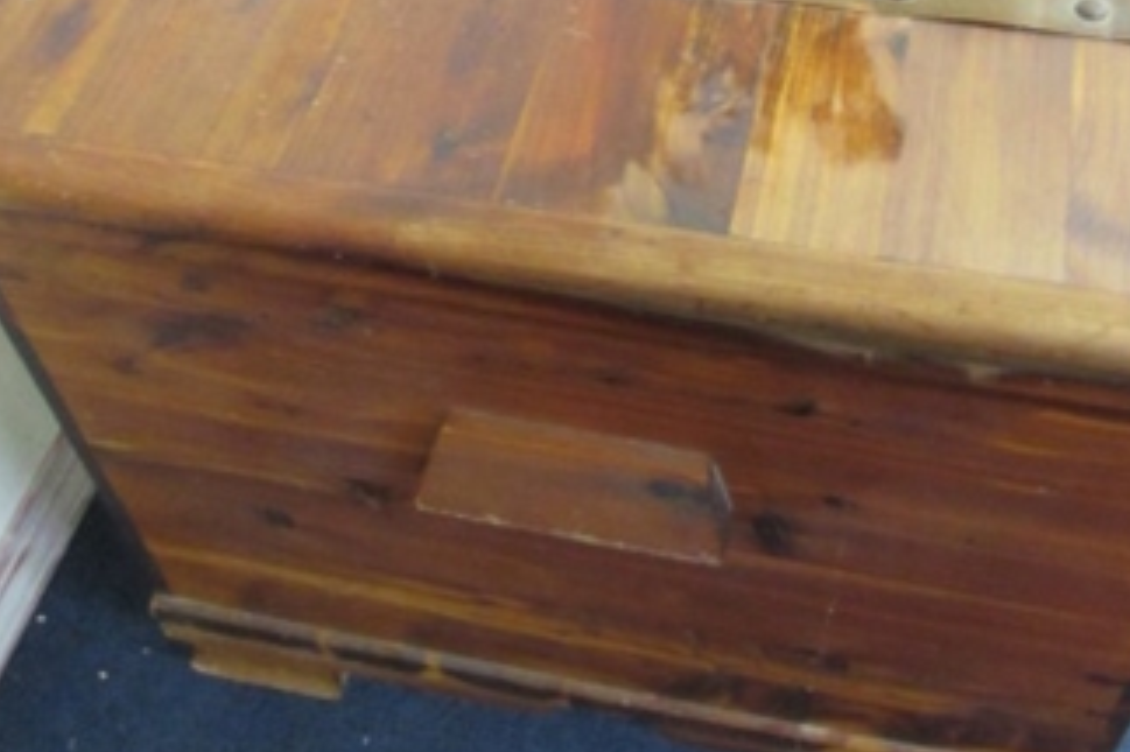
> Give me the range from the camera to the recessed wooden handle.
68.6 centimetres.
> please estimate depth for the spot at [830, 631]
76.6 centimetres.
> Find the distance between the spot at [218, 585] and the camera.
86.4 centimetres.
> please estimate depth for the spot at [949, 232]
59.3 centimetres.
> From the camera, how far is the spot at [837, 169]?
61.1 centimetres.
